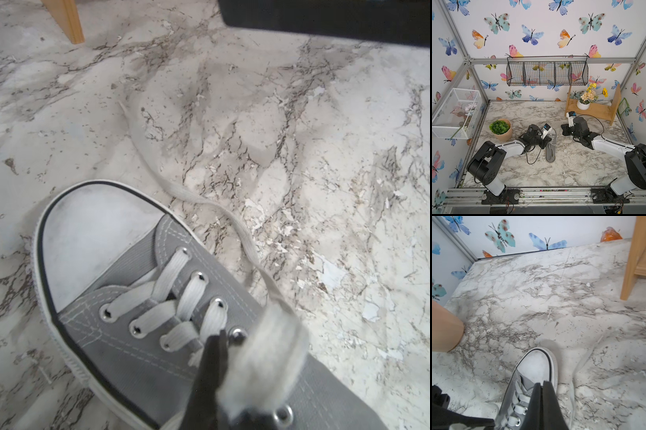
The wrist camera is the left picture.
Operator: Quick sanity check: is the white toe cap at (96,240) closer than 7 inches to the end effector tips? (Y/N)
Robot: Y
